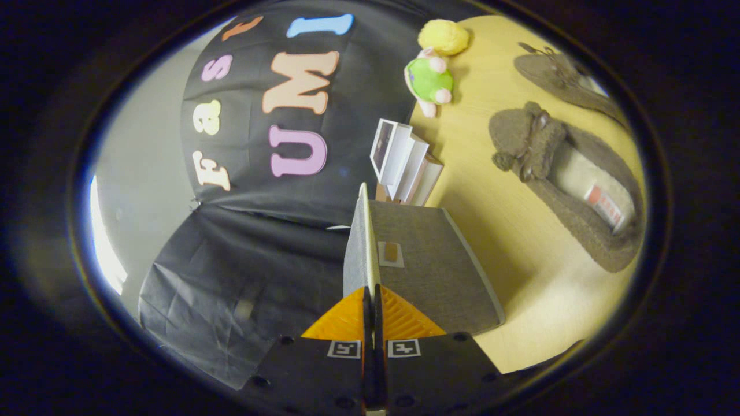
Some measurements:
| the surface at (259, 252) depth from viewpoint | 85 centimetres |
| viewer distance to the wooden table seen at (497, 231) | 24 centimetres |
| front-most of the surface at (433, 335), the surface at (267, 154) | the surface at (433, 335) |
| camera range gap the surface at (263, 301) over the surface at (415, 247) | 42 centimetres |
